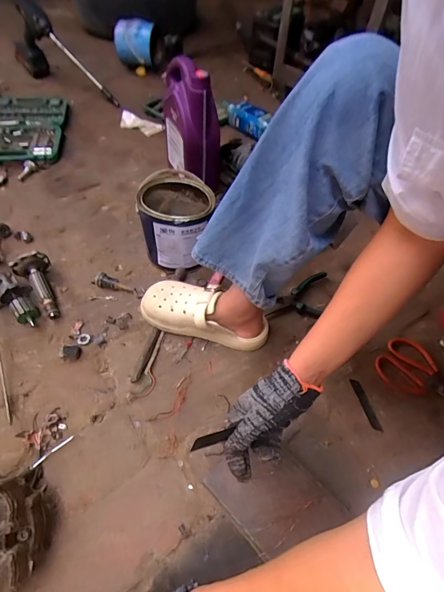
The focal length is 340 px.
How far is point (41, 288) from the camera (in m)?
0.671
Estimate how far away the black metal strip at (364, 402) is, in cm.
64.2
